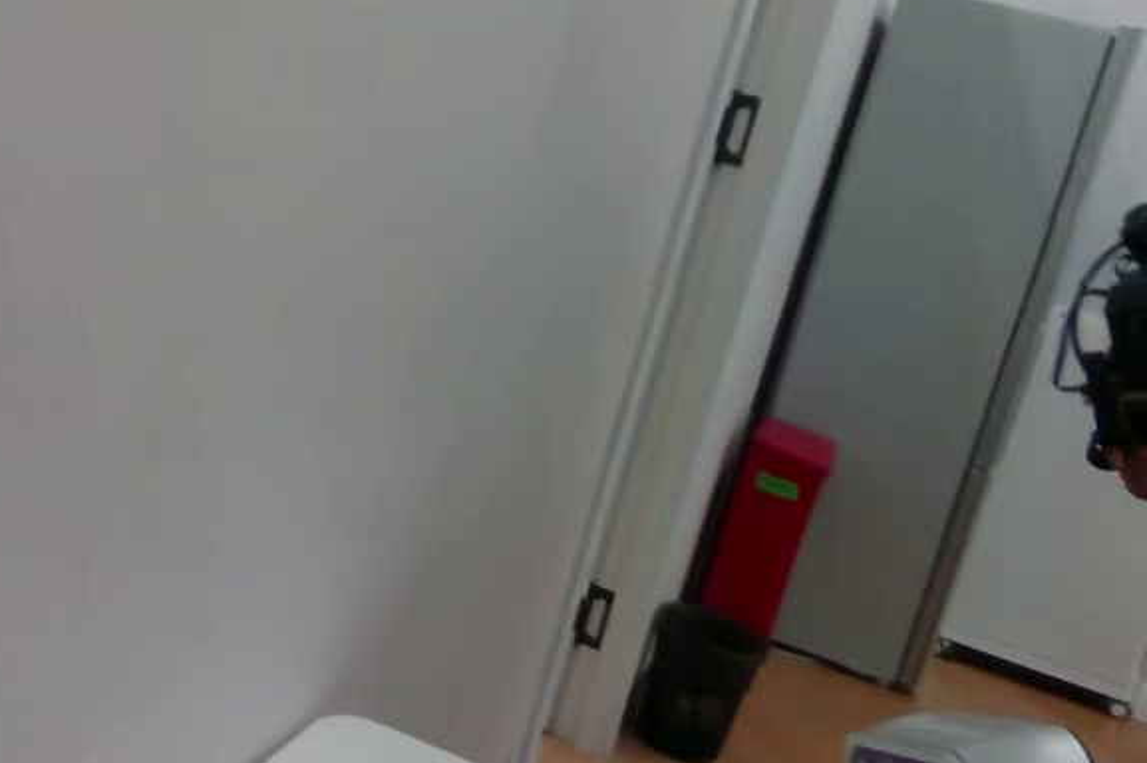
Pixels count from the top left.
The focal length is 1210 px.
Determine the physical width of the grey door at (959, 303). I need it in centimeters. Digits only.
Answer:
49.5
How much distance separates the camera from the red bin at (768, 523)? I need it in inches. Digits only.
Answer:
111.7
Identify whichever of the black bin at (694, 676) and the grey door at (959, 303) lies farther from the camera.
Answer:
grey door
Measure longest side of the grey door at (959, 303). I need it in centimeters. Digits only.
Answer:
162.4
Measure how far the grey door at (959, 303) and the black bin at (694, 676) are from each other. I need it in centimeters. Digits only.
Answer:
115.5
